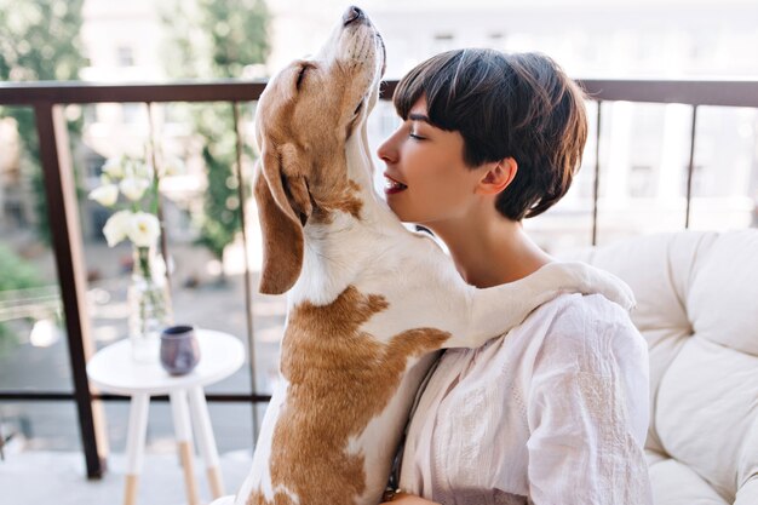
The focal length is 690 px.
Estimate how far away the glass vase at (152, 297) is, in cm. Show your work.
Edges: (148, 246), (151, 361)
Physical size ≈ 35.8 cm
Apparent size = √((151 - 148)² + (361 - 246)²) = 115 px
Distance from the camera = focal length × physical size / apparent size = 690 × 35.8 / 115 = 214.8 cm
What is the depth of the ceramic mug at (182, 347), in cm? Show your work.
Edges: (179, 324), (179, 376)
Physical size ≈ 14.7 cm
Apparent size = 376 - 324 = 52 px
Distance from the camera = focal length × physical size / apparent size = 690 × 14.7 / 52 = 195.1 cm
